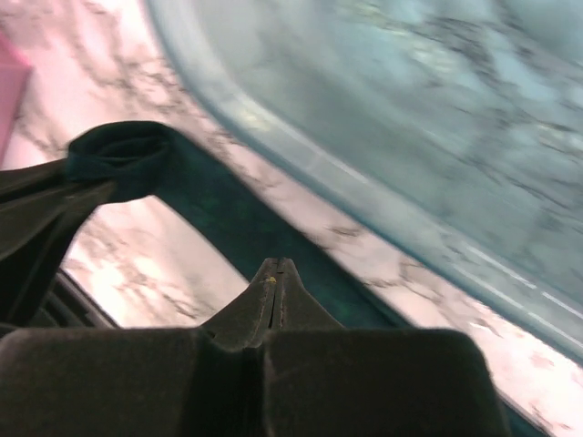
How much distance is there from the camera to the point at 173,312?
271mm

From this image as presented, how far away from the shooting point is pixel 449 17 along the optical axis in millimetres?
151

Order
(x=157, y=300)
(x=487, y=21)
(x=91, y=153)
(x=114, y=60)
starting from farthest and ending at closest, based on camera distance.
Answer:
(x=157, y=300) > (x=114, y=60) > (x=91, y=153) > (x=487, y=21)

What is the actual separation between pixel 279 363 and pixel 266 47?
18.7 cm

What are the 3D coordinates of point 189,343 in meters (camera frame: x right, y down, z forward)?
(-0.010, 0.012, 0.035)

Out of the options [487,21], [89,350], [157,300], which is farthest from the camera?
[157,300]

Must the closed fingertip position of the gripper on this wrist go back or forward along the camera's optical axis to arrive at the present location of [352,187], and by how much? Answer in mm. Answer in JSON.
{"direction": "forward", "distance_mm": 40}

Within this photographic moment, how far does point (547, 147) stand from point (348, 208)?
0.093 meters

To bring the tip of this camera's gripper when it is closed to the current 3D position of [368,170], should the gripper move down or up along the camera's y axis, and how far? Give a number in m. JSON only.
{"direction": "up", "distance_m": 0.045}

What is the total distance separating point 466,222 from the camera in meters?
0.172

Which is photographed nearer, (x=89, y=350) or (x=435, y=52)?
(x=89, y=350)

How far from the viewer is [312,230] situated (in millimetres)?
205

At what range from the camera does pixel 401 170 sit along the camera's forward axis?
0.177m

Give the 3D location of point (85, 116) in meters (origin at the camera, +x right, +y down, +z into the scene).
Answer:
(-0.148, -0.074, 0.251)

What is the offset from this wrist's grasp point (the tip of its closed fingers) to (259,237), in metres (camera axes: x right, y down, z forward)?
(-0.015, -0.010, 0.065)

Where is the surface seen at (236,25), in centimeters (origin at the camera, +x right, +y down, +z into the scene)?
(-3.1, -10.4, 19.0)

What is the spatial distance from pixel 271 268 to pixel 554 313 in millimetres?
138

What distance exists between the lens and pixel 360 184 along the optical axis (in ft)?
0.614

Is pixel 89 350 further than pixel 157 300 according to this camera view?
No

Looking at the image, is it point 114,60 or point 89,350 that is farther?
point 114,60

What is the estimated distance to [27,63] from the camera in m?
0.259

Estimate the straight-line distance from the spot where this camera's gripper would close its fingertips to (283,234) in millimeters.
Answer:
62

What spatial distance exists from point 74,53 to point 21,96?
70mm

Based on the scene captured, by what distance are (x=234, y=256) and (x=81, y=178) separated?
97 millimetres

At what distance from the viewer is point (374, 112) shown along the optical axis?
17.4cm

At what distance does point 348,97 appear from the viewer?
0.582 ft
